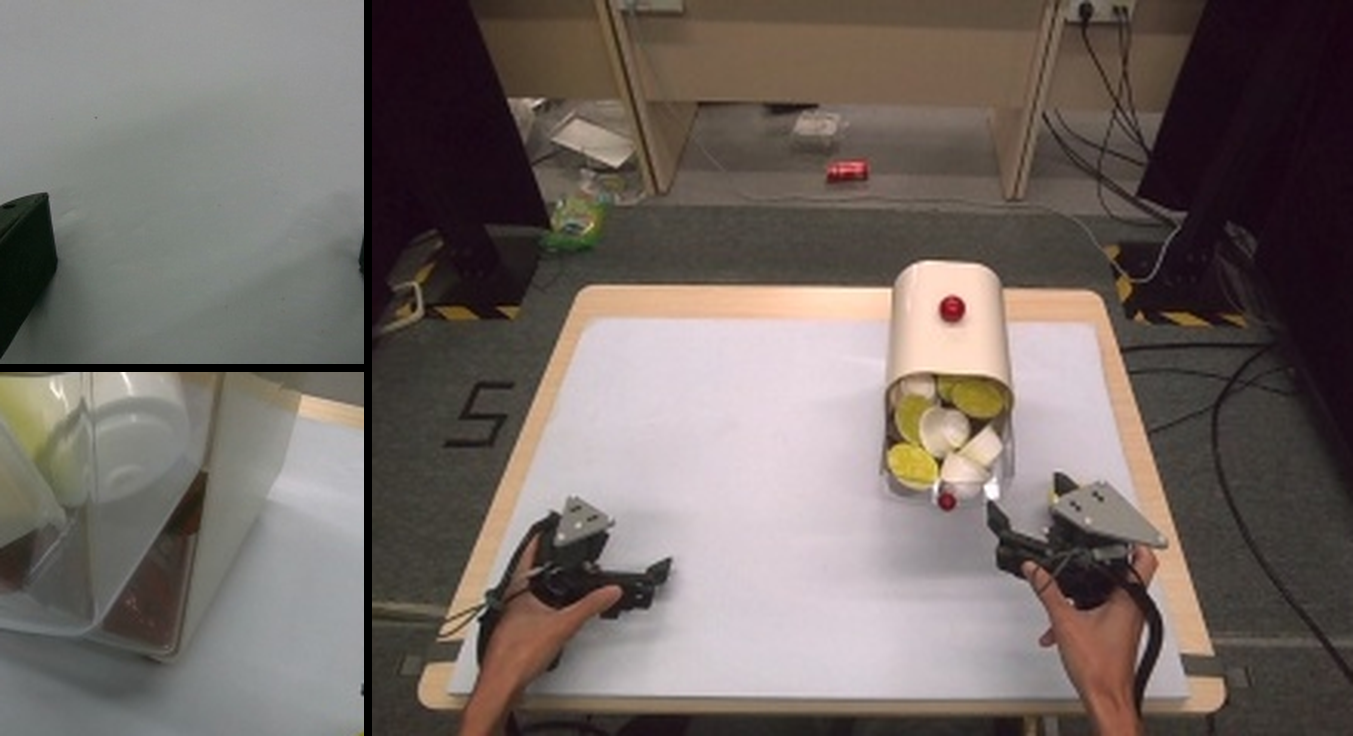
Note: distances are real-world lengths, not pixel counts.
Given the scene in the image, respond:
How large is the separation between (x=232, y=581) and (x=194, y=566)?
0.099 meters

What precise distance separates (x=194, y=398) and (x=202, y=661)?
12.8cm

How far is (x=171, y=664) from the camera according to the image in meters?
0.231

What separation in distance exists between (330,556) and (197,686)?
11.7cm

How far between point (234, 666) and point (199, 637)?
21mm

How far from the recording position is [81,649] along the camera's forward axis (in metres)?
0.230

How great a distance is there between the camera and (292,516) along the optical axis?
0.323 metres

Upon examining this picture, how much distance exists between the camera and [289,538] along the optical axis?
0.307 m

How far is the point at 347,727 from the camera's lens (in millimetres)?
219

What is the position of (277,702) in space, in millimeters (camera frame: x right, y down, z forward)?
(38, 60, 224)

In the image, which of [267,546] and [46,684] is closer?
[46,684]

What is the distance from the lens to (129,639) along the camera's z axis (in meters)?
0.207

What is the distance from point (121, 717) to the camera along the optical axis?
208 millimetres

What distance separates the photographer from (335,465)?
0.371 metres

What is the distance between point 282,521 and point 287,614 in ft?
0.240

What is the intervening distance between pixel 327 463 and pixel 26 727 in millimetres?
263

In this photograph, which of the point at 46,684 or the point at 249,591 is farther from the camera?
the point at 249,591

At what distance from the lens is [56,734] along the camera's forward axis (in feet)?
0.653

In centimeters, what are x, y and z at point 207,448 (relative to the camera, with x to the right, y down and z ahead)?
(0.6, -2.8, 14.9)

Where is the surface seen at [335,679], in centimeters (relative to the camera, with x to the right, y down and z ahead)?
(6.4, 5.3, 23.6)
